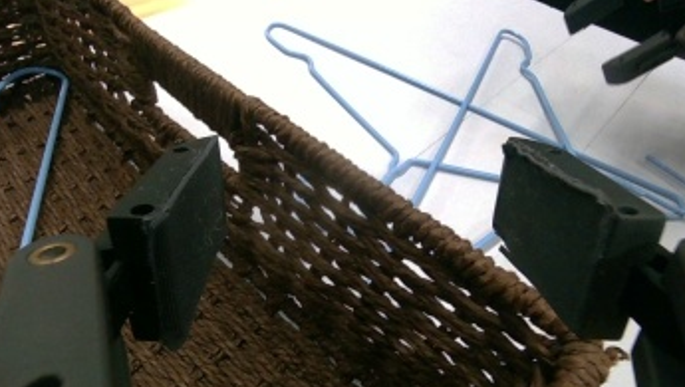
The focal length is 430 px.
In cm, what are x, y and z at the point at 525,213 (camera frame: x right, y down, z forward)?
(4.3, 0.5, 10.3)

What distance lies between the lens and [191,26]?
422mm

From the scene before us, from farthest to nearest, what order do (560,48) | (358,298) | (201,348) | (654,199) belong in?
(560,48)
(654,199)
(201,348)
(358,298)

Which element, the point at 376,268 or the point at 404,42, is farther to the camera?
the point at 404,42

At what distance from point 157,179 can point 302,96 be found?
0.965 ft

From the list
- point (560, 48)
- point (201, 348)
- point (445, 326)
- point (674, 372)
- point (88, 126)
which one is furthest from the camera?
point (560, 48)

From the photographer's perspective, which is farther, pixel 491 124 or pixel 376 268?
pixel 491 124

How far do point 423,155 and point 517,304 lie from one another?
0.226 m

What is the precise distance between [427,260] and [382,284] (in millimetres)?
27

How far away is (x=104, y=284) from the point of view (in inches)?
2.58

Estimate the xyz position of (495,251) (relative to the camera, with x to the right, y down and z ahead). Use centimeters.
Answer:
(10.1, 3.8, 28.5)

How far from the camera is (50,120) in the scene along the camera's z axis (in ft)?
0.998

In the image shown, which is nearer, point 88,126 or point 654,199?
point 88,126

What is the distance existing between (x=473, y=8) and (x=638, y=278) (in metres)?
0.528

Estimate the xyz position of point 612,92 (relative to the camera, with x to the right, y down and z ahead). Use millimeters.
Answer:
(274, -103, 444)

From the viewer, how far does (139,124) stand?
0.810 ft

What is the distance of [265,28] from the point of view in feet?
1.433

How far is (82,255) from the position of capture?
7.0cm

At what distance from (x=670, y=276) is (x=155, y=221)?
3.45 inches

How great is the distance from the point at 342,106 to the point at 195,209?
289mm

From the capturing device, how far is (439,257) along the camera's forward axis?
13.6 centimetres

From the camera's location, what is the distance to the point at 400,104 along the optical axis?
0.381 m

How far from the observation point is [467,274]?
131 mm
